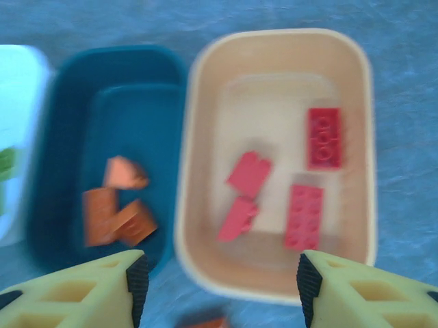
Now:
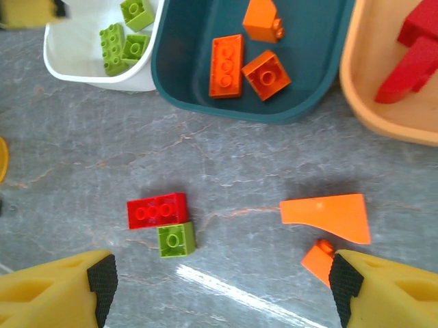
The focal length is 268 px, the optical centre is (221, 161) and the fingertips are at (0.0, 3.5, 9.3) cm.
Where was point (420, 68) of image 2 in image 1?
[240, 222]
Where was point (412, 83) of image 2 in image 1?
[237, 233]
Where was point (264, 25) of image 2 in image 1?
[126, 186]
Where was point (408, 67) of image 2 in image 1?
[232, 220]
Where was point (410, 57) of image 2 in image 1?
[233, 212]
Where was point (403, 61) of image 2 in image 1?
[229, 215]
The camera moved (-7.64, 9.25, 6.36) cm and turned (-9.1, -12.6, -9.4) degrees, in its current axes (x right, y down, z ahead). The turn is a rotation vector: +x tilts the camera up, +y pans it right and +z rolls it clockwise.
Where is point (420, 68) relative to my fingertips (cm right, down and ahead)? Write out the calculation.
Match in image 1: (240, 222)
Lens distortion: small
Without the rotation = (240, 222) rotated by (9.1, 12.6, 9.4) degrees = (293, 187)
Disparity in x = 293 - 420 = -127 px
Pixels from centre = 293 - 221 = 72 px
Depth = (focal length × move right - pixels from centre × move ahead) / disparity = (268 × (-7.64) - 72 × 6.36) / (-127) = (-2047.52 - 457.92) / (-127) = -2505.44 / (-127) = 19.7 cm
Right of the camera ≈ 14.8 cm
Down from the camera ≈ -7.0 cm
From the fingertips = (right, down, depth) - fingertips = (14.8, -7.0, 19.7) - (0.0, 3.5, 9.3) = (14.8, -10.5, 10.4) cm
Between the fingers? no
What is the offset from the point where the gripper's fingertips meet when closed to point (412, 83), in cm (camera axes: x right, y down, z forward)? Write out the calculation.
Match in image 1: (237, 233)
Lens distortion: small
Without the rotation = (237, 233) rotated by (9.1, 12.6, 9.4) degrees = (288, 197)
Disparity in x = 288 - 412 = -124 px
Pixels from centre = 288 - 221 = 67 px
Depth = (focal length × move right - pixels from centre × move ahead) / disparity = (268 × (-7.64) - 67 × 6.36) / (-124) = (-2047.52 - 426.12) / (-124) = -2473.64 / (-124) = 19.9 cm
Right of the camera ≈ 14.3 cm
Down from the camera ≈ -5.9 cm
From the fingertips = (right, down, depth) - fingertips = (14.3, -5.9, 19.9) - (0.0, 3.5, 9.3) = (14.3, -9.4, 10.6) cm
Between the fingers? no
